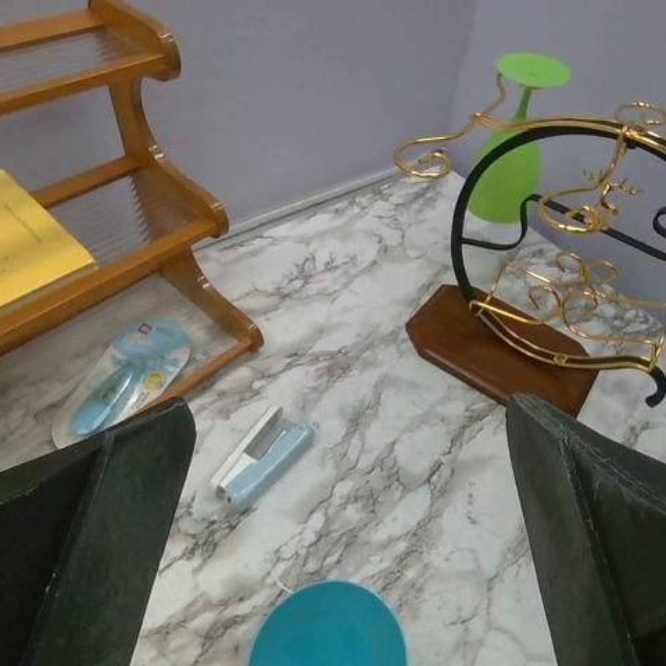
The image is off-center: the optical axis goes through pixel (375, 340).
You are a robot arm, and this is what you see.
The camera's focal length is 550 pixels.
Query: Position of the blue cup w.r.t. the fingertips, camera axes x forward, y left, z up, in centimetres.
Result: (17.0, 1.8, -14.8)
